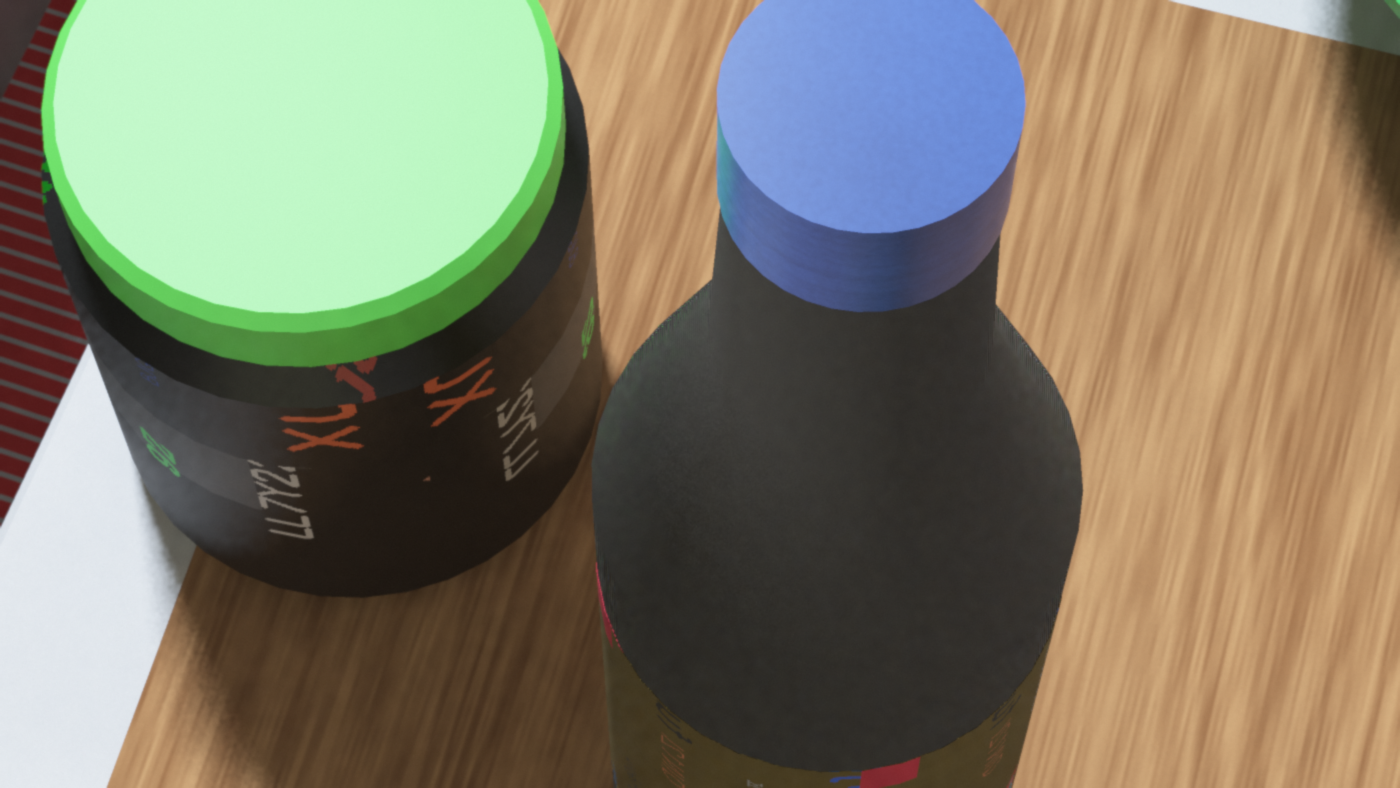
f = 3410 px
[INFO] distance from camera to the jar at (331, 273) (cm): 47.1
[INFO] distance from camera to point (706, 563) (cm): 39.4
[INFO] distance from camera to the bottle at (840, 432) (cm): 36.6
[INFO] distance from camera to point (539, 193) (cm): 48.0
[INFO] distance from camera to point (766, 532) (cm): 38.4
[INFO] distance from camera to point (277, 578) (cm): 54.8
